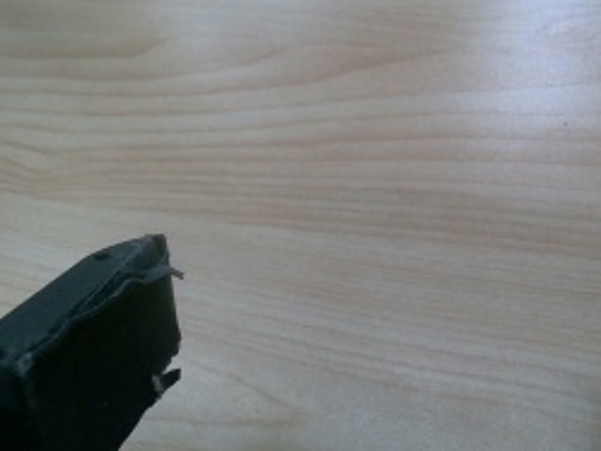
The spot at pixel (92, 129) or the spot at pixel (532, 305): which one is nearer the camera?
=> spot at pixel (532, 305)
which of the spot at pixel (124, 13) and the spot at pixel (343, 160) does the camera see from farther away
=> spot at pixel (124, 13)
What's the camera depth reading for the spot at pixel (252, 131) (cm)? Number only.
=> 17.7
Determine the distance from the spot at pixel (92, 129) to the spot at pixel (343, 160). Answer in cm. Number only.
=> 9.1
